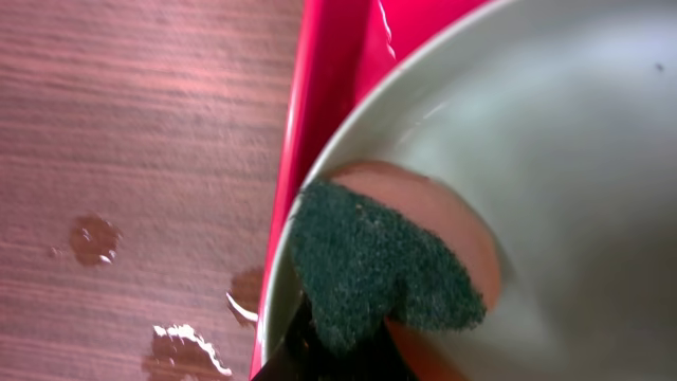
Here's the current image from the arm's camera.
Query: Where along the depth axis is the spot at pixel x=549, y=285, counting from the camera? A rough figure will do. Don't use digits.
Result: ninety-one millimetres
Query: At what distance from the camera does the sponge located at x=370, y=266 appear? A rough figure will do. Don't use digits.
Result: seventy-one millimetres
Query: Checking: how far is the spot at pixel x=328, y=192 from the sponge located at x=370, y=266? A rough figure will do. Don't use digits.
Result: nineteen millimetres
Query: Could you estimate how far the spot at pixel x=585, y=283 is from the camera? A rough figure will do. Don't use digits.
Result: ninety millimetres
Query: The spot at pixel x=328, y=192 is how far from the camera? A rough figure will do. Don't use digits.
Result: seventy-six millimetres
Query: Estimate the camera's range to the spot at pixel x=77, y=264. A rough figure will do. Don't use digits.
Result: one hundred seventeen millimetres
Query: The spot at pixel x=400, y=87 to the spot at pixel x=549, y=285, how far? A rough figure will do. Don't use digits.
Result: sixty-five millimetres
